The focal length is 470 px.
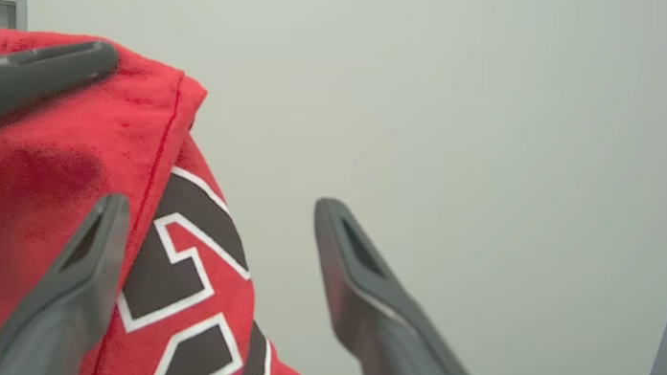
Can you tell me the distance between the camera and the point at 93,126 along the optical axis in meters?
0.11

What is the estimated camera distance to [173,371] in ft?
0.35

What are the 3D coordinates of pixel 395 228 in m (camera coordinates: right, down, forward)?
(0.079, 0.055, 0.668)

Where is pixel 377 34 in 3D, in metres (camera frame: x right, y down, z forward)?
(0.052, -0.195, 0.622)

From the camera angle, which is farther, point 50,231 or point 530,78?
point 530,78

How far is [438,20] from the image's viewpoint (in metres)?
0.61

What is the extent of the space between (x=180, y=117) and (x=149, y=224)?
3.2 centimetres

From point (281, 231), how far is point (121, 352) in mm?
600

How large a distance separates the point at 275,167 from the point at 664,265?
0.48m

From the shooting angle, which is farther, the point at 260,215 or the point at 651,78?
the point at 260,215

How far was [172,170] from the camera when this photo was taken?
119mm

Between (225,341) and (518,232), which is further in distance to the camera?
(518,232)

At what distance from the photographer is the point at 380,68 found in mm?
630

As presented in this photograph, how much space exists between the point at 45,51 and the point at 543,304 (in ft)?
2.19

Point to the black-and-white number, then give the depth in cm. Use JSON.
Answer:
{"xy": [200, 342], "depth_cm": 11.4}

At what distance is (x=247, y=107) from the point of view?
671mm

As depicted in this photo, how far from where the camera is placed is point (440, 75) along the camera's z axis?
0.62 m

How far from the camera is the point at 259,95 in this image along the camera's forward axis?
664mm
